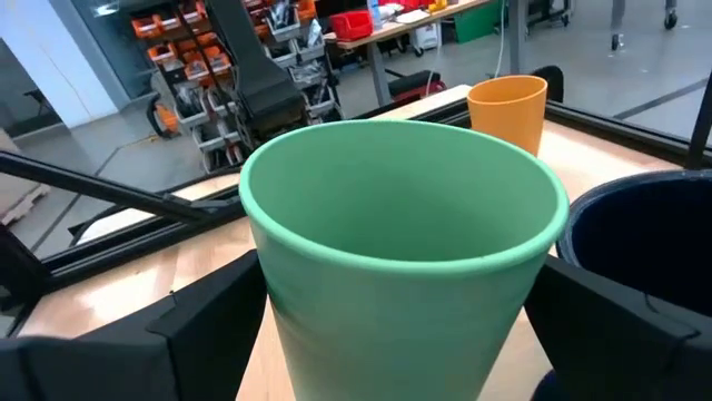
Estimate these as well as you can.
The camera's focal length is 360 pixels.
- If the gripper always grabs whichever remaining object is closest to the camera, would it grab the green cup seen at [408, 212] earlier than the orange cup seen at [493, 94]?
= yes
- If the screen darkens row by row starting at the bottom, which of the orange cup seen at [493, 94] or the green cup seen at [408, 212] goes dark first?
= the green cup
